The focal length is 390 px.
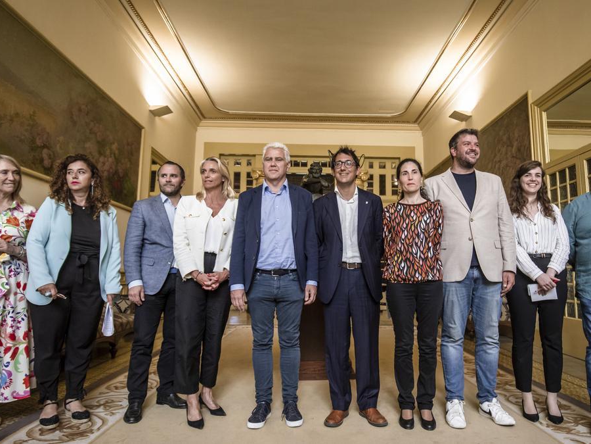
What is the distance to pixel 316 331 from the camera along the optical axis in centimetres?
337

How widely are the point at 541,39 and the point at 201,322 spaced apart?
5488mm

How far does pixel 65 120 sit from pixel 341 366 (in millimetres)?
4350

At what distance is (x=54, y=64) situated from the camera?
4514 millimetres

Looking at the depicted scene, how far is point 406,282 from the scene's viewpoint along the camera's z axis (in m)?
2.30

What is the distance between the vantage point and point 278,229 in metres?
2.42

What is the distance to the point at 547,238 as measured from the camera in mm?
2452

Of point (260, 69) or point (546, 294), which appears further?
point (260, 69)

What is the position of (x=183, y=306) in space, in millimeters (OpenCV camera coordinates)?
(-694, 528, 2441)

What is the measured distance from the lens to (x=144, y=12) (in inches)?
229

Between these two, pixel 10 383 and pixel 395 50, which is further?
pixel 395 50

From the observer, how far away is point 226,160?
10229 mm

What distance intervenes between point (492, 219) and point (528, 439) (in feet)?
4.18

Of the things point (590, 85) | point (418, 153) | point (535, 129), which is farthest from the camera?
point (418, 153)

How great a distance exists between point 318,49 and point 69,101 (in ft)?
12.8

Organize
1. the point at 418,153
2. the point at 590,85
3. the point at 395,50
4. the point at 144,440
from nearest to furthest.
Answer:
1. the point at 144,440
2. the point at 590,85
3. the point at 395,50
4. the point at 418,153

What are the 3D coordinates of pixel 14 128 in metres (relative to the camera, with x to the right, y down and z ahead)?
(-2.75, -0.91, 3.91)

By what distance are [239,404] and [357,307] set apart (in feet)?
3.75

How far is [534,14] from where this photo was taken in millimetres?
5082

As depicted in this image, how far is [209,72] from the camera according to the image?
7.53 metres

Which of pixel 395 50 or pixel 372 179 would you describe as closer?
pixel 395 50

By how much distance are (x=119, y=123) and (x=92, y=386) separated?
417cm

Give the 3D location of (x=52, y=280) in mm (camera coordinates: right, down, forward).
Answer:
(-1464, 354, 2404)
